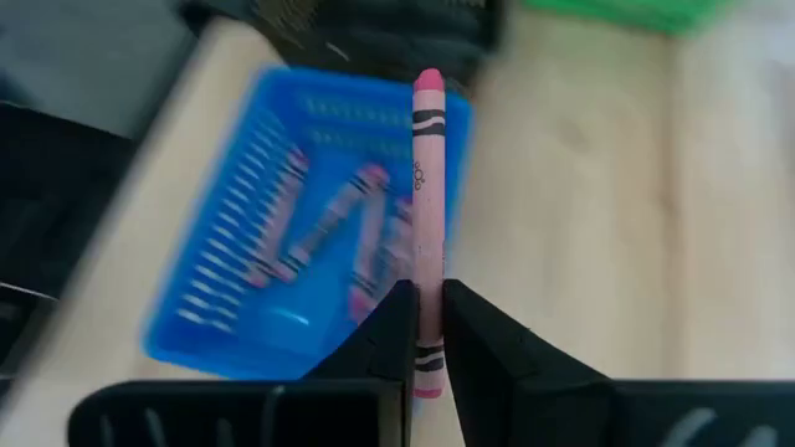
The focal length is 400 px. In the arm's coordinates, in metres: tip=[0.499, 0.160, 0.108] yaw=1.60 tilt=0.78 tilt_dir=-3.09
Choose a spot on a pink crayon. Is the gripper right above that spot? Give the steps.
Pink crayon: at (427, 186)
Going straight down, the gripper lands at: (435, 294)
Gap right in the picture ≈ -0.002 m
Gap up in the picture ≈ 0.021 m
Picture right, in the arm's axes = (cos(yaw), sin(yaw)) = (cos(1.60), sin(1.60)) = (-0.029, 1.000)
Picture up, in the arm's axes = (-sin(yaw), cos(yaw)) = (-1.000, -0.029)
Move = gap right · picture right + gap up · picture up = -0.002 · (-0.029, 1.000) + 0.021 · (-1.000, -0.029) = (-0.021, -0.003) m
New position = tip + move = (0.499, 0.160) + (-0.021, -0.003) = (0.478, 0.157) m
Length of the move = √((-0.021)² + (-0.003)²) = 0.021 m
Lined up (within 0.02 m)? 0.021 ≥ 0.02, so no
